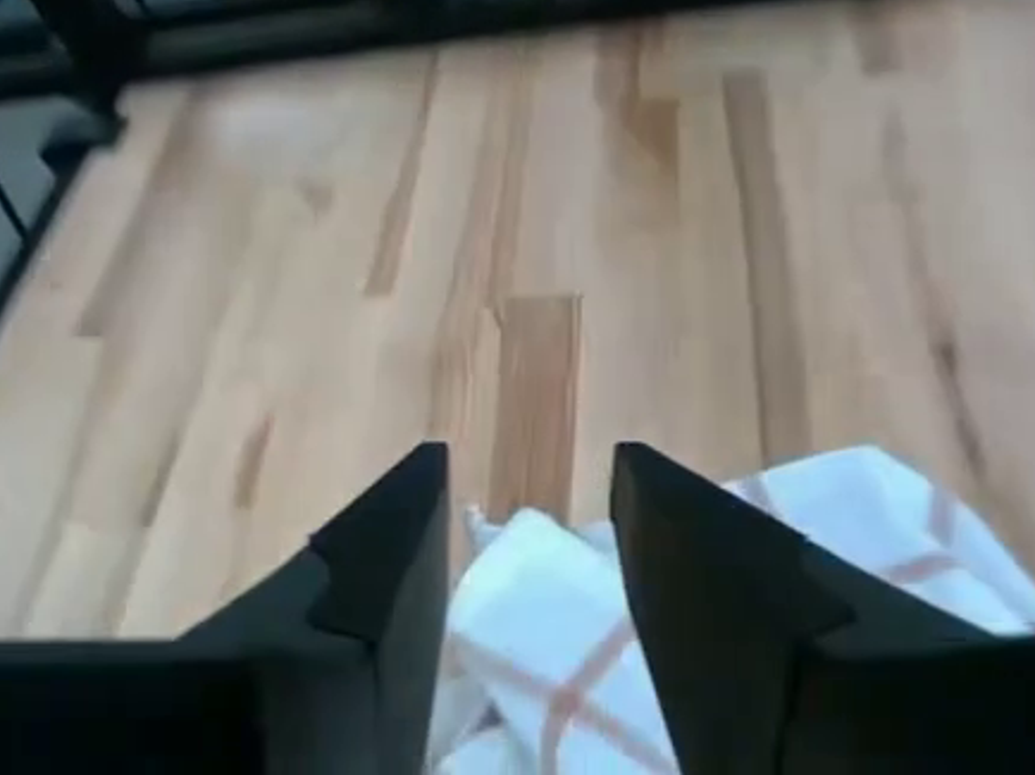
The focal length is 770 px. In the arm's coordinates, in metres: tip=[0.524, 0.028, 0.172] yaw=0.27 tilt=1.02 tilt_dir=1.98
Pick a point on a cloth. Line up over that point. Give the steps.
Cloth: pixel (547, 707)
Going straight down, the gripper lands at: (615, 722)
Offset right in the picture ~ -0.021 m
Offset up in the picture ~ 0.006 m
Picture right, in the arm's axes = (cos(yaw), sin(yaw)) = (cos(0.27), sin(0.27)) = (0.964, 0.267)
Picture up, in the arm's axes = (-sin(yaw), cos(yaw)) = (-0.267, 0.964)
Move = offset right * picture right + offset up * picture up = -0.021 * (0.964, 0.267) + 0.006 * (-0.267, 0.964) = (-0.022, 0.000) m
Target = tip + move = (0.524, 0.028) + (-0.022, 0.000) = (0.502, 0.028) m
Length of the move = sqrt((-0.022)**2 + 0.000**2) = 0.022 m
Lined up before moving (within 0.02 m)? 0.022 >= 0.02, so no
